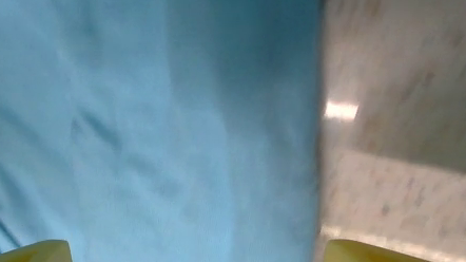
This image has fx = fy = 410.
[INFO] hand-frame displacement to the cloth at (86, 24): Left: 0.033 m / up: 0.039 m / forward: 0.054 m.
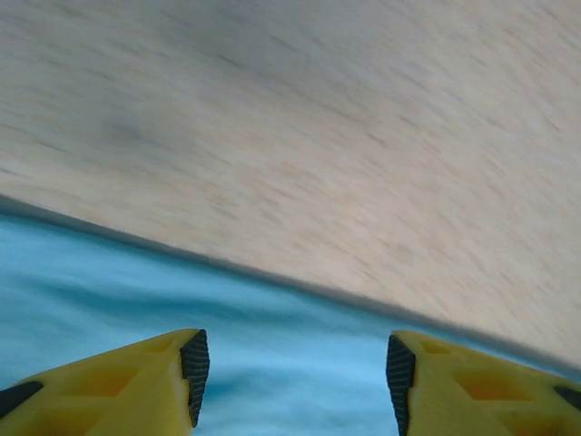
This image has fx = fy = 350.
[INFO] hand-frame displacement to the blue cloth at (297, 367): Right: 0.001 m / down: 0.075 m / forward: 0.056 m.
